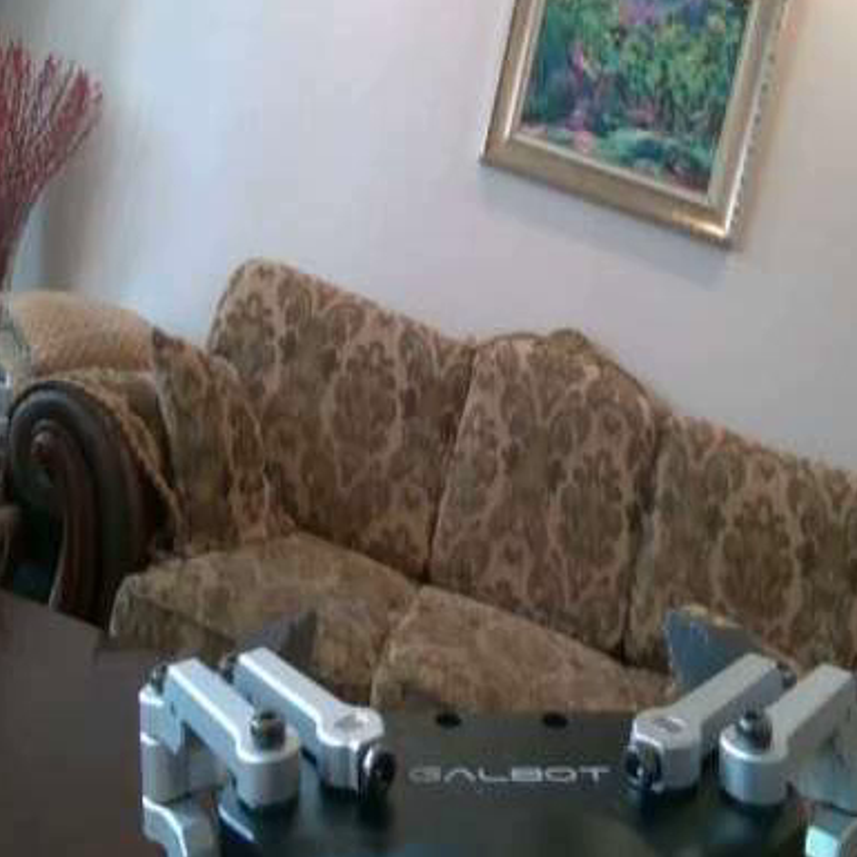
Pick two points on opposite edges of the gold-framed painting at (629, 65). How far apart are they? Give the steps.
Real size ~ 79.1 cm
Edges: (511, 37), (766, 98)
Size in the image = sqrt((766 - 511)**2 + (98 - 37)**2) = 262 px
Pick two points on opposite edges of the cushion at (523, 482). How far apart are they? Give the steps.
Real size ~ 52.6 cm
Edges: (451, 470), (641, 504)
Size in the image = sqrt((641 - 451)**2 + (504 - 470)**2) = 193 px
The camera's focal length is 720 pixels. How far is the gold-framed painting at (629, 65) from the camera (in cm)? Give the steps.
Depth = focal length * real size / size in the image = 720 * 79.1 / 262 = 217.4 cm
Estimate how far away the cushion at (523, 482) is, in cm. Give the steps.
Depth = focal length * real size / size in the image = 720 * 52.6 / 193 = 196.2 cm
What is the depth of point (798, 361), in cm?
221.6
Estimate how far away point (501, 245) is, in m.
2.321
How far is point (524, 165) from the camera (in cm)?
229.9
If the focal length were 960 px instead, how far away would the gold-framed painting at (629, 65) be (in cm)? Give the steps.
Depth = focal length * real size / size in the image = 960 * 79.1 / 262 = 289.8 cm
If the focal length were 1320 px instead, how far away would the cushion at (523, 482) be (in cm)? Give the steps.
Depth = focal length * real size / size in the image = 1320 * 52.6 / 193 = 359.8 cm
